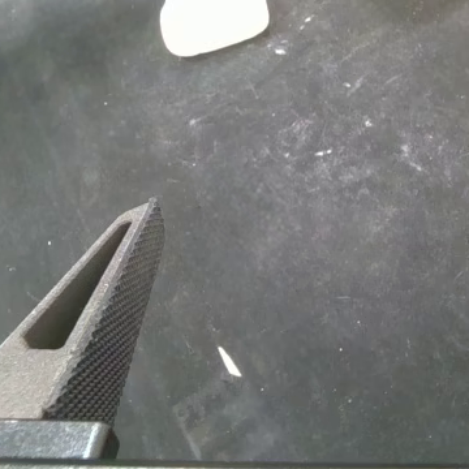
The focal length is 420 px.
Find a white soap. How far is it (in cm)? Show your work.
Pixel: (205, 25)
Edges: (160, 28), (263, 28)
Apparent span = 263 - 160 = 103 px
Actual span ≈ 8.4 cm
Distance from the camera = focal length · actual span / apparent span = 420 · 8.4 / 103 = 34.3 cm
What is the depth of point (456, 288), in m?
0.242
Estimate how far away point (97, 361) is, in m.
0.092
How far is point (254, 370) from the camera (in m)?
0.250
